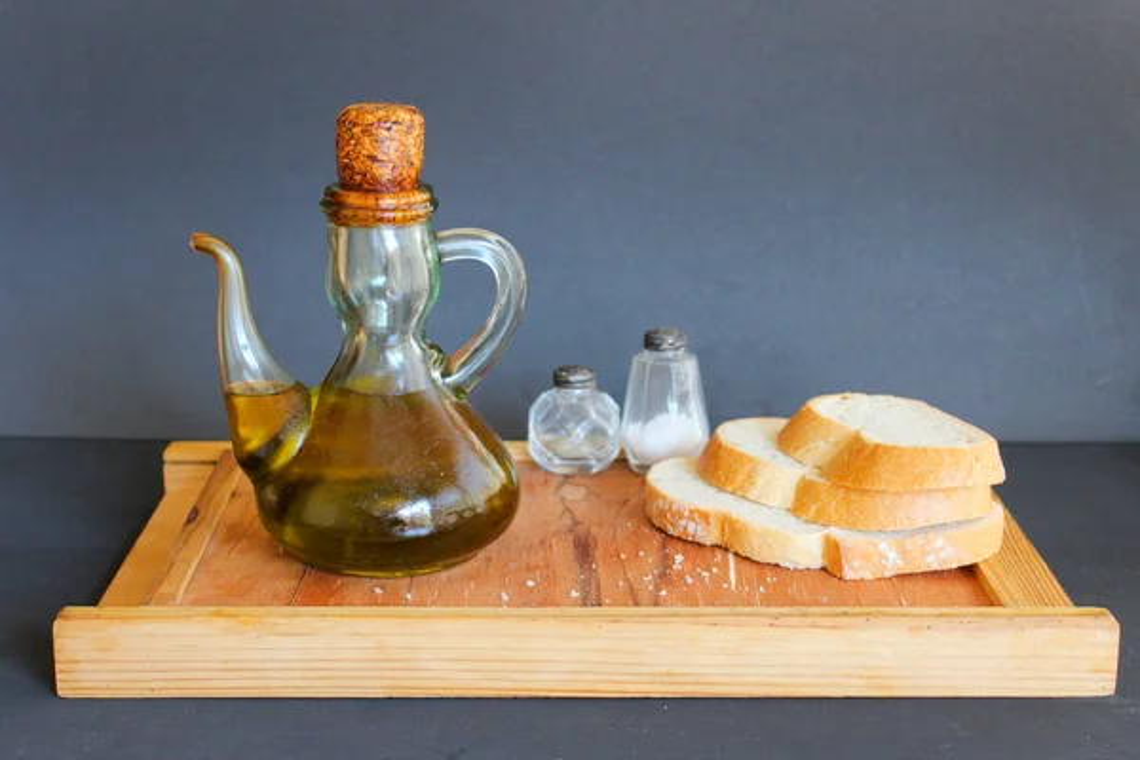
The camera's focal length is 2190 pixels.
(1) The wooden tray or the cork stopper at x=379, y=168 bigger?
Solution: wooden tray
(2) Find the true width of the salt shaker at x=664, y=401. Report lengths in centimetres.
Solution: 3.7
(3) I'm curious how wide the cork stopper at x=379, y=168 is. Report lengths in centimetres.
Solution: 3.3
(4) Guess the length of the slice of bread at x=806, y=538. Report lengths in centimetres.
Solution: 14.6
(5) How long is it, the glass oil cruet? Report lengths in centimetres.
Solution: 19.0
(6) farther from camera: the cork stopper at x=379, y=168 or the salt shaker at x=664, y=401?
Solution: salt shaker
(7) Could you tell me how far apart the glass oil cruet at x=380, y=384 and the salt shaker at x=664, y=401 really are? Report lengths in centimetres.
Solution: 19.8
